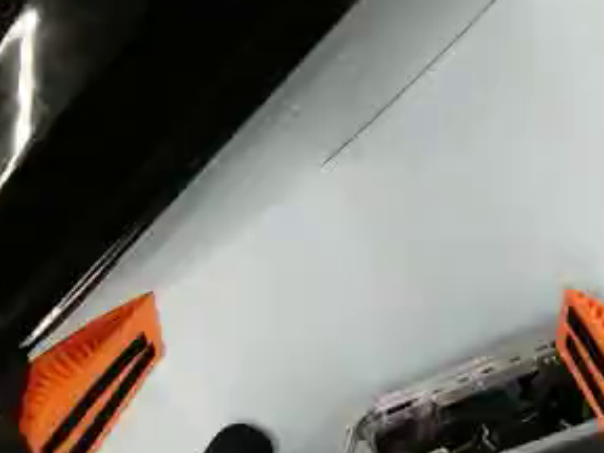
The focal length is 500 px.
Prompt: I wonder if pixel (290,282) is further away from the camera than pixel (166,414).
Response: No.

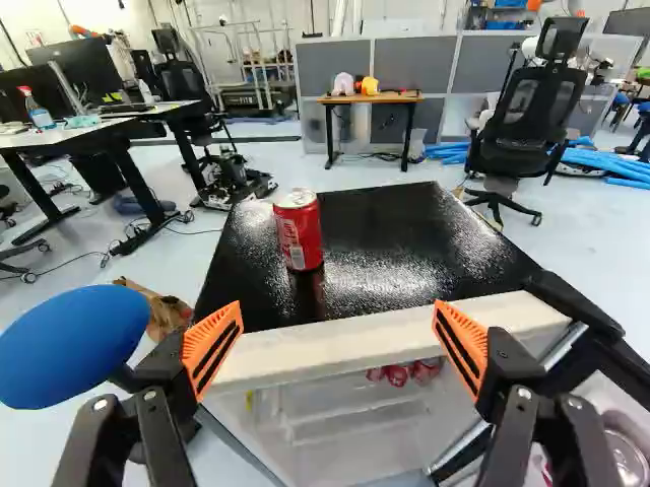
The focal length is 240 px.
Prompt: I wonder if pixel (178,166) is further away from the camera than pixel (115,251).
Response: Yes.

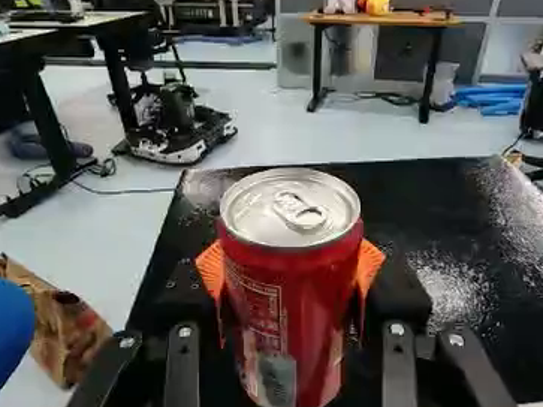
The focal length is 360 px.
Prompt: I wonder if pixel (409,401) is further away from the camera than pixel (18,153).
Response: No.

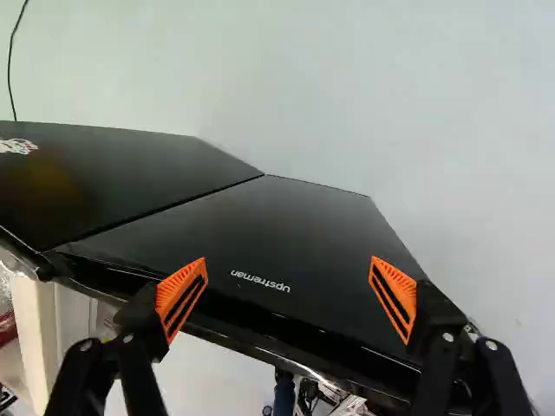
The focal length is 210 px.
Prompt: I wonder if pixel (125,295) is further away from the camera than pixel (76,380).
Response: Yes.

